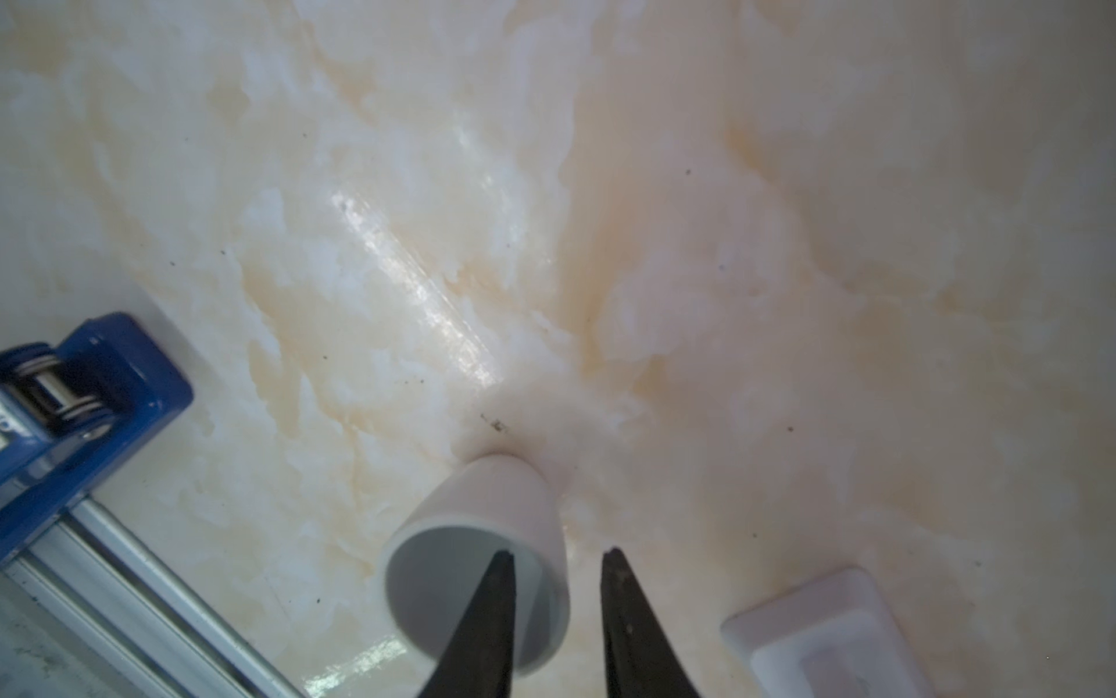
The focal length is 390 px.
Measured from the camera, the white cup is 9.8cm away.
